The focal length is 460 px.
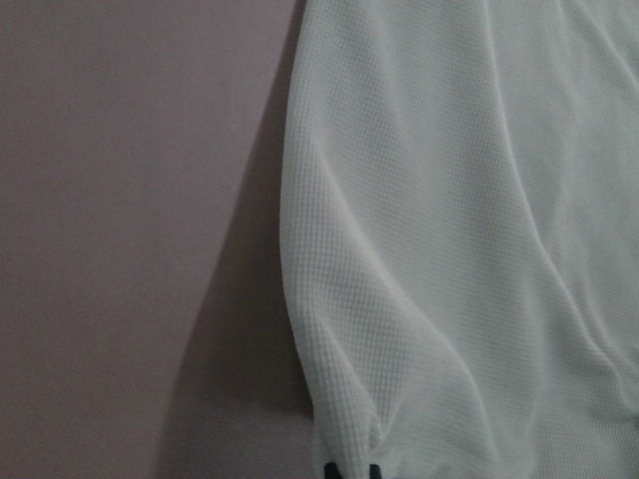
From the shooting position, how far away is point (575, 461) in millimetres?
270

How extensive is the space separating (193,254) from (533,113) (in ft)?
0.733

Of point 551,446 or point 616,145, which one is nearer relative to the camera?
point 551,446

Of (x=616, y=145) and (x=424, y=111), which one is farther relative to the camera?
(x=616, y=145)

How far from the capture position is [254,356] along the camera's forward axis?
18.5cm

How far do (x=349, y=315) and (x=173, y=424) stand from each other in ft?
0.250

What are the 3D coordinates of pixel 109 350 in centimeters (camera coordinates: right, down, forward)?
(-7.3, 3.8, 16.1)

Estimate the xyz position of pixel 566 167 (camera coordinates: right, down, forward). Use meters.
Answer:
(0.156, -0.047, 0.293)

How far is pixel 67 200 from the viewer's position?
0.522 ft

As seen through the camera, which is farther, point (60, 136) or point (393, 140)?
point (393, 140)

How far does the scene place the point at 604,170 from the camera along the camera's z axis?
31.3 centimetres

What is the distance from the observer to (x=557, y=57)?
0.300 metres

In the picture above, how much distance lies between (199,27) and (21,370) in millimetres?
142

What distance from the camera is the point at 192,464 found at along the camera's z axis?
0.559 ft

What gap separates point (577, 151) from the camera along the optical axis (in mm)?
301

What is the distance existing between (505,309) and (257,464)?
15.3 centimetres

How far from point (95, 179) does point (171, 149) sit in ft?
0.096

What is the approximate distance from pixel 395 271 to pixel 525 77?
0.158 meters

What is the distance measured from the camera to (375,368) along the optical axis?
0.181 meters

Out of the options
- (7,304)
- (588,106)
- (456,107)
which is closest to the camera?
(7,304)

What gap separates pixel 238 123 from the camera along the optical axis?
0.191 meters

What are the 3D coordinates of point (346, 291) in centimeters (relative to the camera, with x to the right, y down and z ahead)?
(1.1, 2.0, 18.2)

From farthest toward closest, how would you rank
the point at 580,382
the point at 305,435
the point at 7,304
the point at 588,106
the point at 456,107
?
1. the point at 588,106
2. the point at 580,382
3. the point at 456,107
4. the point at 305,435
5. the point at 7,304
